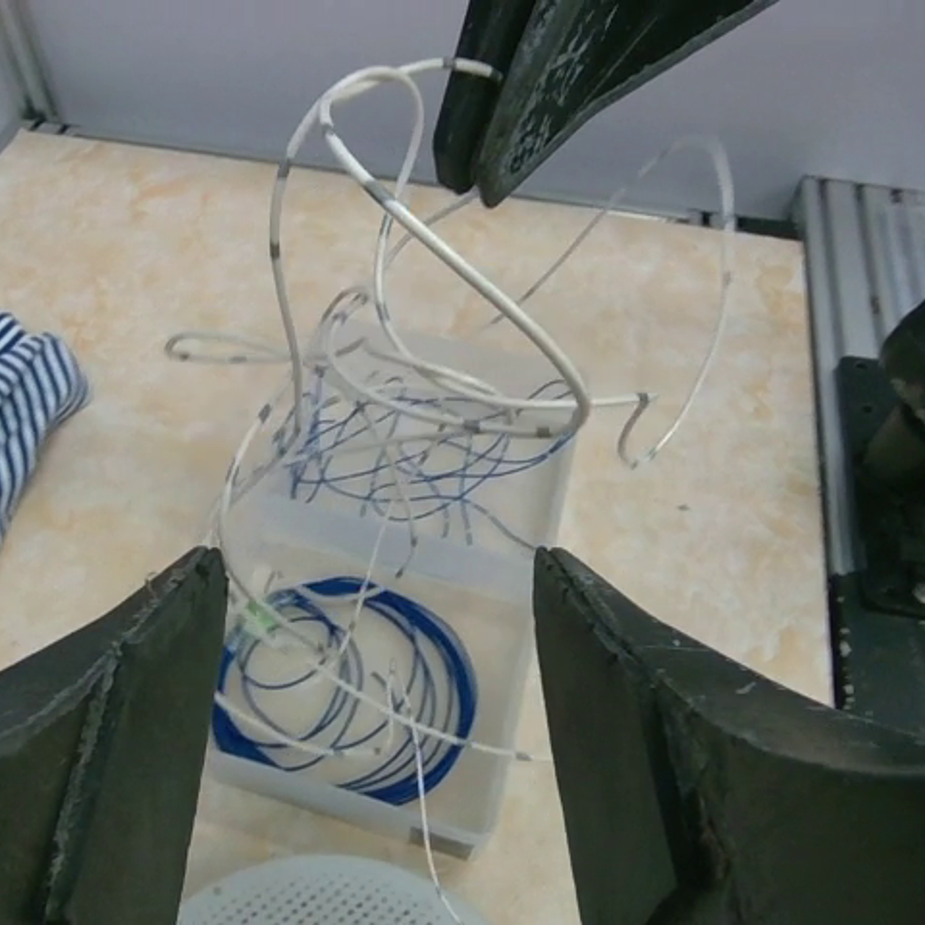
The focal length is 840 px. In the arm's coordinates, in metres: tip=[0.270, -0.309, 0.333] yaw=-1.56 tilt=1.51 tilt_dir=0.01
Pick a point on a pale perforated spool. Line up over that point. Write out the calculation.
Pale perforated spool: pixel (315, 887)
Where the gripper would land: (428, 894)
Offset right in the picture ≈ -0.046 m
Offset up in the picture ≈ -0.008 m
Picture right, in the arm's axes = (cos(yaw), sin(yaw)) = (cos(-1.56), sin(-1.56)) = (0.011, -1.000)
Picture up, in the arm's axes = (-sin(yaw), cos(yaw)) = (1.000, 0.011)
Move = offset right * picture right + offset up * picture up = -0.046 * (0.011, -1.000) + (-0.008) * (1.000, 0.011) = (-0.009, 0.046) m
New position = tip + move = (0.270, -0.309) + (-0.009, 0.046) = (0.261, -0.263) m
Distance to move = sqrt((-0.009)^2 + 0.046^2) = 0.047 m
Lined up to begin with (within 0.02 m)? 0.047 >= 0.02, so no
